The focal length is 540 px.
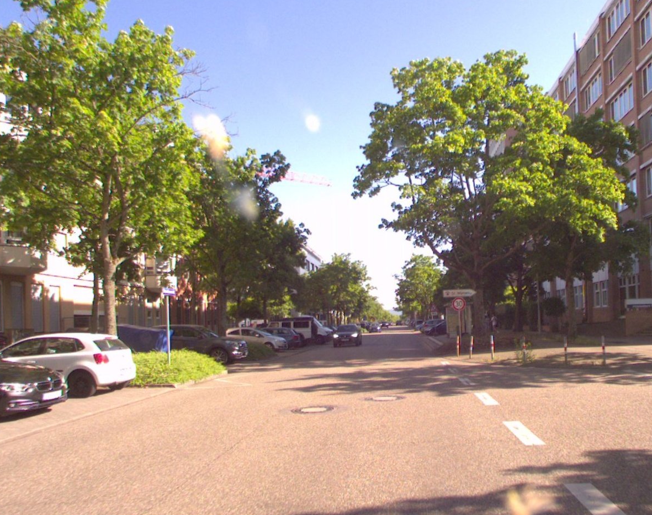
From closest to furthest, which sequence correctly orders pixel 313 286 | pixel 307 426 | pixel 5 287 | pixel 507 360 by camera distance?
pixel 307 426 → pixel 507 360 → pixel 5 287 → pixel 313 286

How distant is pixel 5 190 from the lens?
13.4 m

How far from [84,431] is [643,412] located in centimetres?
856

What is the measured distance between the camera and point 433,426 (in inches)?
279

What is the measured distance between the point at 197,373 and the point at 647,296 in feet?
99.9

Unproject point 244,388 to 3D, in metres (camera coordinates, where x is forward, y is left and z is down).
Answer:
(13.33, 1.93, 3.22)

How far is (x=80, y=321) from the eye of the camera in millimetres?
30711

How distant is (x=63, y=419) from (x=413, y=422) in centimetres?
643

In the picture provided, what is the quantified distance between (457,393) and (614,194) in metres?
14.2

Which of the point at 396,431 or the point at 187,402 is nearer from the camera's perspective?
the point at 396,431

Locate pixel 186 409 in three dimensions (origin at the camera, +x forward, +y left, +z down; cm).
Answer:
(1021, 256, 284)

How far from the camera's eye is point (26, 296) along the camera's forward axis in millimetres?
28439

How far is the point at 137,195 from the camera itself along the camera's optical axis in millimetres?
15110

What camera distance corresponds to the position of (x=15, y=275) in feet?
88.5

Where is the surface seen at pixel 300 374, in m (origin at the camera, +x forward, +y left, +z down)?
(16.02, 0.68, 3.50)

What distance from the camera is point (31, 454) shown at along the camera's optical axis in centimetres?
729

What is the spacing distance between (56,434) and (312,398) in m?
4.31

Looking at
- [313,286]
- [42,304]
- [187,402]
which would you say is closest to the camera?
[187,402]

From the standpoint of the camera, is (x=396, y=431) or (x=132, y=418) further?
(x=132, y=418)

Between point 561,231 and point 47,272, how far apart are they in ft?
86.2

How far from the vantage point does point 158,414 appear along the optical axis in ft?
32.3

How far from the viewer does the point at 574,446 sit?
5532mm

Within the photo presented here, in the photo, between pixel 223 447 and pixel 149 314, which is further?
pixel 149 314
